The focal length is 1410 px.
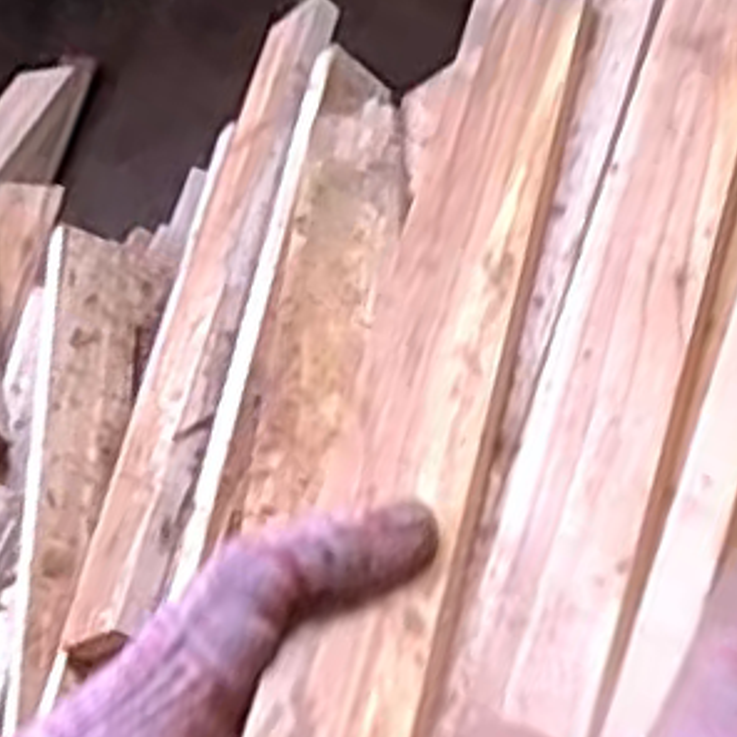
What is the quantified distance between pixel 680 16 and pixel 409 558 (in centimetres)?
33.1

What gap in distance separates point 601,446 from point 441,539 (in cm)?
7.5

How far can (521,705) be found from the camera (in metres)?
0.430

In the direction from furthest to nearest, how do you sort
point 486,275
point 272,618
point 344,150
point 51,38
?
point 51,38 > point 344,150 > point 486,275 > point 272,618

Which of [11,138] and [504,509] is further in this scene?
[11,138]

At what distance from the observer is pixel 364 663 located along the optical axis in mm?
431

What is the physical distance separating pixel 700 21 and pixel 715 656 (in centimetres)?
34.8

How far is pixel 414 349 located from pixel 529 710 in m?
0.148

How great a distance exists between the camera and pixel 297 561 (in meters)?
0.440

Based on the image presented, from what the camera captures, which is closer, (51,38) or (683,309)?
(683,309)

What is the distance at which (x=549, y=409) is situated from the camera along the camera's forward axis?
1.673ft

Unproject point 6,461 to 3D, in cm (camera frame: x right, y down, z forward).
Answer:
(-21.0, 5.4, 82.2)

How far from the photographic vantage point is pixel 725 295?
523mm

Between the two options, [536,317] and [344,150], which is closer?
[536,317]

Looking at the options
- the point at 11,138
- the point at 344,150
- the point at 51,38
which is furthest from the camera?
the point at 51,38

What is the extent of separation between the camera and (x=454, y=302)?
53.1 centimetres

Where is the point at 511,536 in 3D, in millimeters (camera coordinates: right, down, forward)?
(49, 57, 475)

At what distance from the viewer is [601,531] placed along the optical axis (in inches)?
18.38

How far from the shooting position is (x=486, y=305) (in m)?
0.528

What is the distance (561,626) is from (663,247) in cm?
17.8

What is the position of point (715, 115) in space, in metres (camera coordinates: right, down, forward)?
(0.146, -0.106, 0.600)

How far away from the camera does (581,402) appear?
1.668 feet

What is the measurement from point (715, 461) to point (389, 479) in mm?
109
